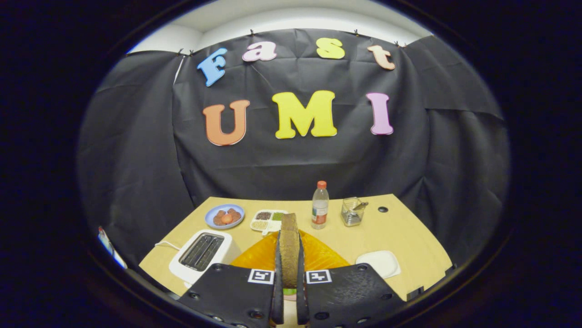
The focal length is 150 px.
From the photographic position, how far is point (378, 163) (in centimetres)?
84.8

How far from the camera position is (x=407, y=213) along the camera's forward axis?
54.3cm

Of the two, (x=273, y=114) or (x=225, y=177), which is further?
(x=225, y=177)

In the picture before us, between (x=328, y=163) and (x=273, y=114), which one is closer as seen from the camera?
(x=273, y=114)

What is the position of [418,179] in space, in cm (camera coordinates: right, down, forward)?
(91.2, 10.3, 79.1)

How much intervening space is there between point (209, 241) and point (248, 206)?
466mm

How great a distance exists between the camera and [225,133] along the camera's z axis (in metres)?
0.804

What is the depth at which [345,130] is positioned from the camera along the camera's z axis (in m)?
0.797

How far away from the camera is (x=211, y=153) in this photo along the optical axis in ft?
2.694

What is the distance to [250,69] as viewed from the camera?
68.9cm

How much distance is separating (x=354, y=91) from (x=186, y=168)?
4.095ft

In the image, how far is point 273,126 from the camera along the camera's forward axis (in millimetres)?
805

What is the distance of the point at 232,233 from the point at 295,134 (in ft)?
2.195

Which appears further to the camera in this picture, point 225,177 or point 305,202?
point 225,177

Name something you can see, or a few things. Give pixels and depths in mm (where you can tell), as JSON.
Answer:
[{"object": "red cap", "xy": [322, 185], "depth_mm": 497}, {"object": "wire holder", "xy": [353, 212]}, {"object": "tan table", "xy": [400, 228], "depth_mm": 449}, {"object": "orange mat", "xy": [318, 255]}, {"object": "white tray", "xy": [379, 263], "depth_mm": 299}, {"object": "white toaster", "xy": [203, 254], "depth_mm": 235}]

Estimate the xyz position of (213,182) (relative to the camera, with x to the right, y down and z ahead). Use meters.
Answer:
(-0.550, 0.118, 0.872)

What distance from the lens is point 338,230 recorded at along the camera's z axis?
0.529m

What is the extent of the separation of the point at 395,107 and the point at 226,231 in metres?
1.223
